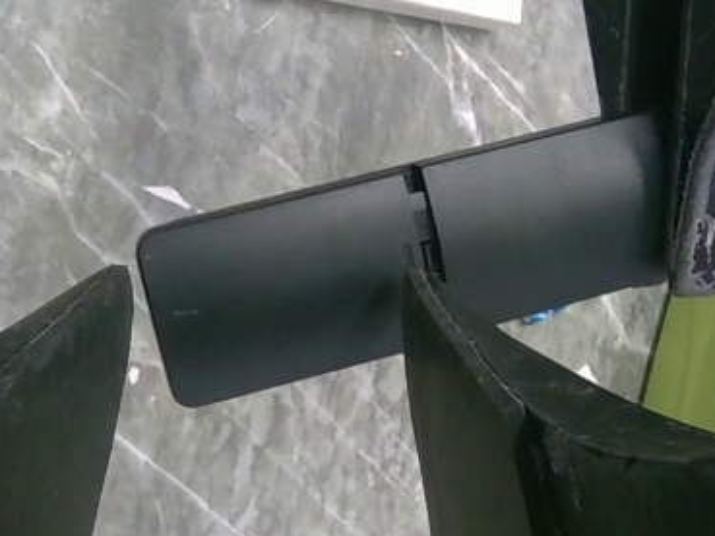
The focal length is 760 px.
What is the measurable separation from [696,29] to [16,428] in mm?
142

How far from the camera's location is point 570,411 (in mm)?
85

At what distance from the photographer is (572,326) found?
503 millimetres

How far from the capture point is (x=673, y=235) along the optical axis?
166 mm

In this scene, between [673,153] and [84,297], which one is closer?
[84,297]

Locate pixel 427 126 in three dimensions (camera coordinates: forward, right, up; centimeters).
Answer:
(43.1, 3.9, 8.0)

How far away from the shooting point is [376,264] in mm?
155

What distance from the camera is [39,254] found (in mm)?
333

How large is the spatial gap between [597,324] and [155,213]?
0.989ft

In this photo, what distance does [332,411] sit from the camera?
41.9 cm

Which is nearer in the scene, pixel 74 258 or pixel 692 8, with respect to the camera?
pixel 692 8

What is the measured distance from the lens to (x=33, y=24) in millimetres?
320

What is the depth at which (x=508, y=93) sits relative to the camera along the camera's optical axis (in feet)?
1.503

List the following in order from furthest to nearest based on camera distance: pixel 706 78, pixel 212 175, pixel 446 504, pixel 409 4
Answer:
pixel 409 4
pixel 212 175
pixel 706 78
pixel 446 504

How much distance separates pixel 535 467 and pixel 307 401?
0.346 meters

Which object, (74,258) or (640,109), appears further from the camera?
(74,258)

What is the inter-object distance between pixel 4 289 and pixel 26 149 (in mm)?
63

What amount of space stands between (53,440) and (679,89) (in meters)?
0.136

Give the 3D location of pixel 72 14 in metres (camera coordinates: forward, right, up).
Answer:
(0.328, -0.129, 0.115)

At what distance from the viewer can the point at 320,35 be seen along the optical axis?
0.391 meters

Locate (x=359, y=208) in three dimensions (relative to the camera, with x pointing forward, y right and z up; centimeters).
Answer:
(15.5, 0.0, 1.2)

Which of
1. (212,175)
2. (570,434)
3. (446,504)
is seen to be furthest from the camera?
(212,175)

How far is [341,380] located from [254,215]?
278mm
